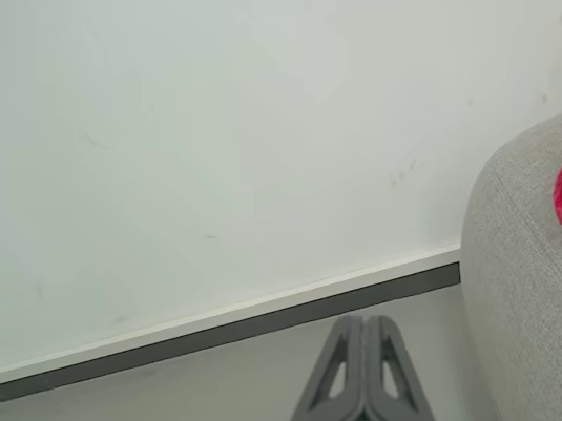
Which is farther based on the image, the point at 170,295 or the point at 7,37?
the point at 170,295

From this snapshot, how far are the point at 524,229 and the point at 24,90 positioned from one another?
0.606m

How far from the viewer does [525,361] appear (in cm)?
28.2

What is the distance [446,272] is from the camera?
758 mm

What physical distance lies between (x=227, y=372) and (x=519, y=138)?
575 mm

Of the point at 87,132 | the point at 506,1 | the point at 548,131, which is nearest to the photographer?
the point at 548,131

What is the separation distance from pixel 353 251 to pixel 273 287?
140mm

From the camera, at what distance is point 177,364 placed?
0.863 meters

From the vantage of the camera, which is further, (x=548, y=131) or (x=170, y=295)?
(x=170, y=295)

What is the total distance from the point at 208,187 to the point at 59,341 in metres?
0.394

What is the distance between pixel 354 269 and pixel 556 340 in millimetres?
521

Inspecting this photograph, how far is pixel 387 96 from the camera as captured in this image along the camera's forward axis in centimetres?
65.0

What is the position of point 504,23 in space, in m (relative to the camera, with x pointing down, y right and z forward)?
(-0.219, 0.259, 0.598)

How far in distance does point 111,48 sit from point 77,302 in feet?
1.295

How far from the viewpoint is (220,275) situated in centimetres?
79.7

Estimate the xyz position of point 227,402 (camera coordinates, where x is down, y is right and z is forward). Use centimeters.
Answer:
(28.3, -8.2, 74.5)

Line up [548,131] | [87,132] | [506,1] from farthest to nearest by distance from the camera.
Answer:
[87,132], [506,1], [548,131]

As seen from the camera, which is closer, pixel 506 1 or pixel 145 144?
pixel 506 1

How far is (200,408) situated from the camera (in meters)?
0.755

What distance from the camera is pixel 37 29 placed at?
2.148ft

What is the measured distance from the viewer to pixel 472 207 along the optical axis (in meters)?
0.425

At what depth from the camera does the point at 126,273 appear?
80.7cm

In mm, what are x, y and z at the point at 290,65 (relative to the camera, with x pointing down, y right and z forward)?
(-169, 14, 646)
